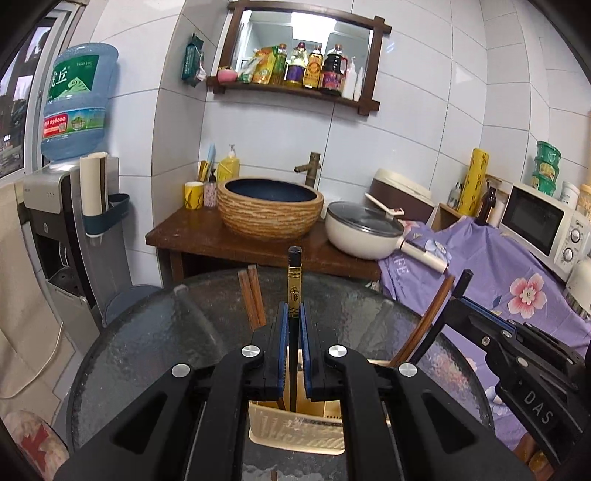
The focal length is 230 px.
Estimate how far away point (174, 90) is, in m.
0.57
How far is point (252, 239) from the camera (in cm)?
73.6
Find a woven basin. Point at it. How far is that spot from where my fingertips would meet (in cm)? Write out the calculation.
Where the fingertips would meet: pixel (294, 308), depth ≈ 13.1 cm
Woven basin: pixel (270, 207), depth ≈ 64.3 cm
Forward = object depth − fingertip depth = 64.3 − 13.1 = 51.2 cm
Right of the fingertips ≈ -7.1 cm
Down from the fingertips ≈ -15.3 cm
Distance = √(forward² + right² + down²) = √(51.2² + (-7.1)² + (-15.3)²) = 53.9 cm
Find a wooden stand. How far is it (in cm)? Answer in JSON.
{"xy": [222, 244], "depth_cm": 67.7}
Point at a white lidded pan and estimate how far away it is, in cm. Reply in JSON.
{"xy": [362, 229], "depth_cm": 66.1}
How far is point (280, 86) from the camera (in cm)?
75.3
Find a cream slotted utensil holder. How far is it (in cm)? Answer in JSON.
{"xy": [296, 433], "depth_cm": 17.2}
